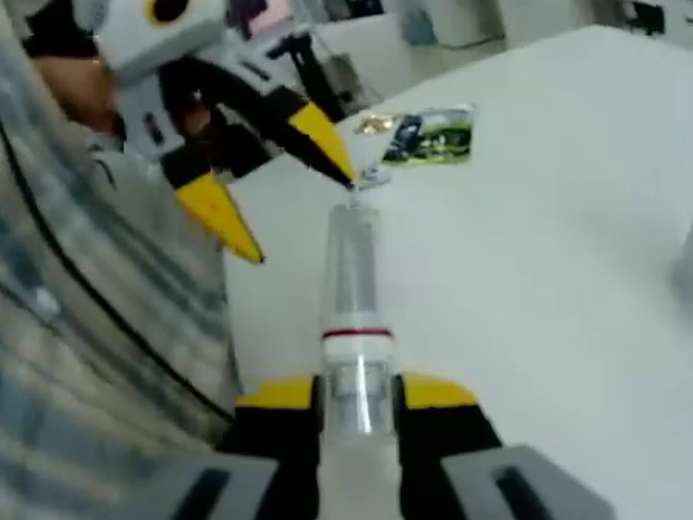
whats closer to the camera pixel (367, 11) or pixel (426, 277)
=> pixel (426, 277)
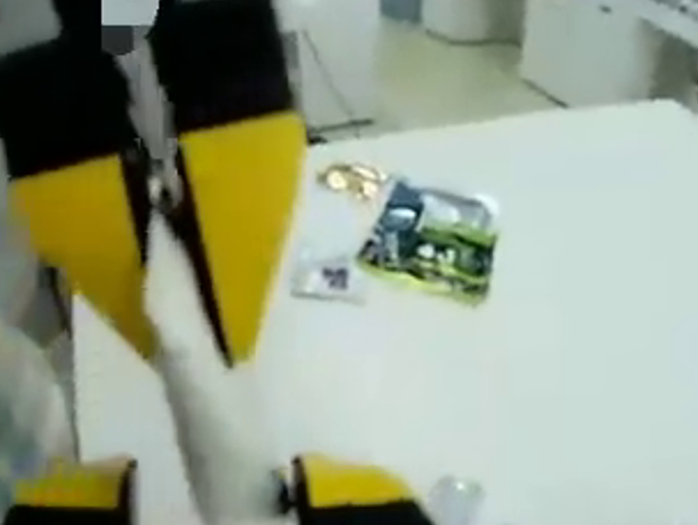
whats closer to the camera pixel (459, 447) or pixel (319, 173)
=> pixel (459, 447)
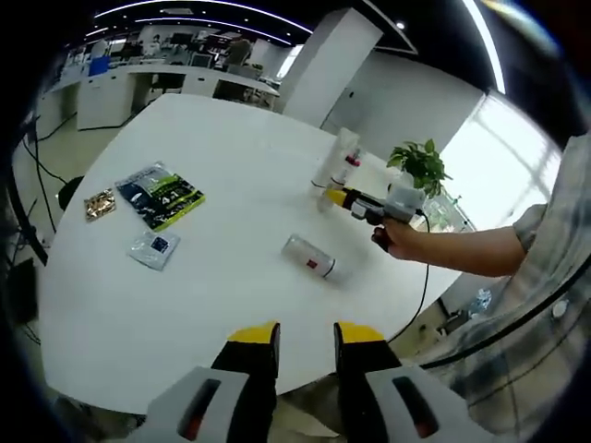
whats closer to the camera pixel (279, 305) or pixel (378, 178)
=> pixel (279, 305)
